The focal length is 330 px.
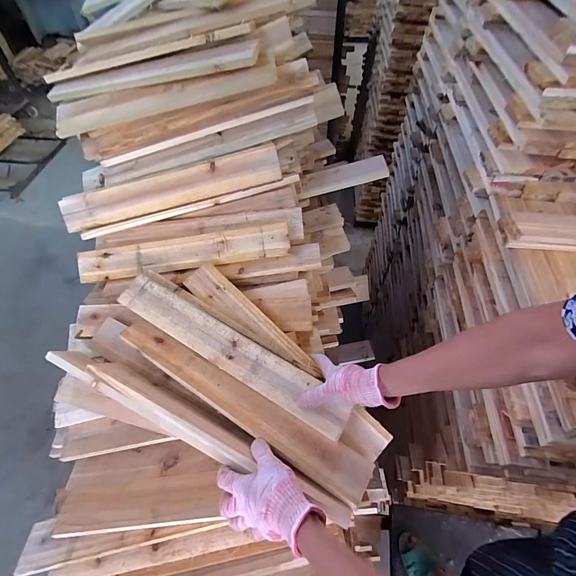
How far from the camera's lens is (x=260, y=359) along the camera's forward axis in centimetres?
58.3

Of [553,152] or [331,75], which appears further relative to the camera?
[331,75]

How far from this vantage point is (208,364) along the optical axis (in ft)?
1.976

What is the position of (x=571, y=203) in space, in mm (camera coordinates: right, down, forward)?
(619, -184, 718)

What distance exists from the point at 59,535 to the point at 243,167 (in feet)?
2.394

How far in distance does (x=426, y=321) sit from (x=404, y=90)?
156.6cm

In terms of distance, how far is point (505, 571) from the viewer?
56.3 centimetres

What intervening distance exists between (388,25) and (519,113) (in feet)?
5.449

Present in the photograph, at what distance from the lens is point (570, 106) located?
58.2 centimetres

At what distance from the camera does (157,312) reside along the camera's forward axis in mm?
639

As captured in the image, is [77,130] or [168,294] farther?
[77,130]

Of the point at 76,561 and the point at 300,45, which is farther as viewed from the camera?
the point at 300,45

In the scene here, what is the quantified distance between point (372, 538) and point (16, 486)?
1692mm

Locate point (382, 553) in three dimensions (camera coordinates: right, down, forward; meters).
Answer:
(0.330, 0.924, 1.145)

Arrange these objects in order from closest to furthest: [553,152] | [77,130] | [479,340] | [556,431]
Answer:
[479,340] → [556,431] → [553,152] → [77,130]

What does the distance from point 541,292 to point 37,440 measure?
237.4 centimetres

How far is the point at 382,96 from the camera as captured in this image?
6.350 feet

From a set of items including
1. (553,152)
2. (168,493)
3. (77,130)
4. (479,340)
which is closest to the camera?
(479,340)

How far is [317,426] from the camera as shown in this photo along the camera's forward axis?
53.0 cm

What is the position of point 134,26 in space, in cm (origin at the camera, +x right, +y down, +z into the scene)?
(-34.8, -59.5, 74.7)

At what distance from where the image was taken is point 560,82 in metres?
0.553

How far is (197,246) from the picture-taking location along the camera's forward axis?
0.732 m

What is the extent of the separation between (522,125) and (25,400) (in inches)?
101.98
